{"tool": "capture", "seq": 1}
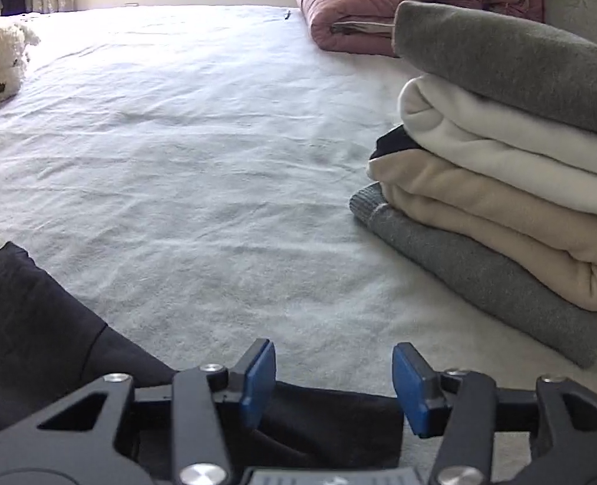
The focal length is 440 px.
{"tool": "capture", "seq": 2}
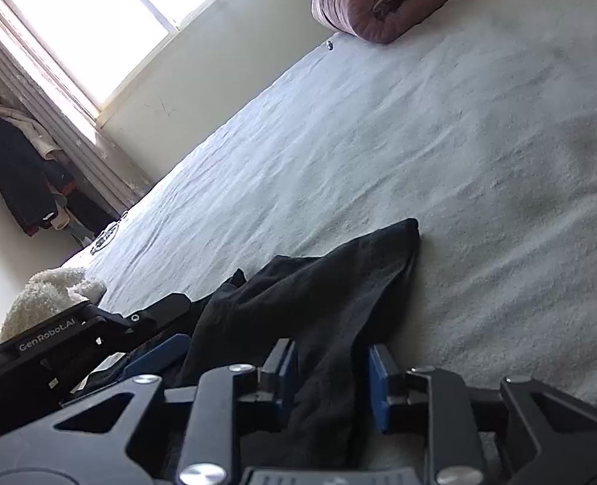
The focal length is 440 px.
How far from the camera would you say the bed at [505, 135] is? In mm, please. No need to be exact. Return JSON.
{"answer_mm": 190}

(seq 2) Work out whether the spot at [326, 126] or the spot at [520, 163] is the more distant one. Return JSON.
{"answer": "spot at [326, 126]"}

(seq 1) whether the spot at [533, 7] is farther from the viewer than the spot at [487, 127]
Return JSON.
{"answer": true}

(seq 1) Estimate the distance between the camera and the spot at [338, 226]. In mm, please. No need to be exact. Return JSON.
{"answer_mm": 312}

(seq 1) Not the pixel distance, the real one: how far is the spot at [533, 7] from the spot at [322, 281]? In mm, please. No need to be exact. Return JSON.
{"answer_mm": 868}

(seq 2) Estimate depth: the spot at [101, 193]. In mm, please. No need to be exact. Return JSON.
{"answer_mm": 2390}

